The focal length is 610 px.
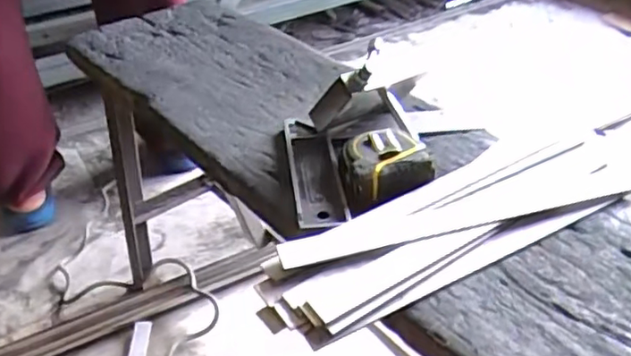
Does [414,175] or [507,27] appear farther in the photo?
[507,27]

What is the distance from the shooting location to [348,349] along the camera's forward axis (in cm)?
87.2

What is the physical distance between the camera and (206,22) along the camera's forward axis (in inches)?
35.93

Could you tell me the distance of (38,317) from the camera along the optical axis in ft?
3.268

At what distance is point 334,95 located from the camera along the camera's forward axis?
0.594m

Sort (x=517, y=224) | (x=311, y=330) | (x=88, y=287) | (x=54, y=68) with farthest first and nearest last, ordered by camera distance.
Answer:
(x=54, y=68)
(x=88, y=287)
(x=517, y=224)
(x=311, y=330)

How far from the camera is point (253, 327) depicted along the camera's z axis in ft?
2.991

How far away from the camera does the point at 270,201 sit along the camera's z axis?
0.566m

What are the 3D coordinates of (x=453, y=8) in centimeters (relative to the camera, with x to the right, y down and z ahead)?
(40.9, -50.1, 180.9)

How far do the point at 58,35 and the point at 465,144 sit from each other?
1.107 metres

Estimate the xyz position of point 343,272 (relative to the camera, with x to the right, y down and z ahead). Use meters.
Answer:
(0.022, 0.073, 0.476)

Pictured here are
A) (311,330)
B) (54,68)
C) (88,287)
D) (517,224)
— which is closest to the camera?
(311,330)

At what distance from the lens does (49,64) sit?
1.305 meters

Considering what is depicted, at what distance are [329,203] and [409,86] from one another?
0.179 meters

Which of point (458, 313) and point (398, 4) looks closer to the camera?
point (458, 313)

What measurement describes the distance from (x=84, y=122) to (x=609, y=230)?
1245mm

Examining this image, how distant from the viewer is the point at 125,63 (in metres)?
0.819

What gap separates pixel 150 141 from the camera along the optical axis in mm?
1347

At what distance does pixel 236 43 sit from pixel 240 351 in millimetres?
446

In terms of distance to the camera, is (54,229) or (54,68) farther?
(54,68)

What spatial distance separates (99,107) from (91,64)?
2.204ft

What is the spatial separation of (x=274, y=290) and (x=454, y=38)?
4.541 feet

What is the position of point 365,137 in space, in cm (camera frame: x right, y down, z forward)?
(4.8, -3.8, 57.5)
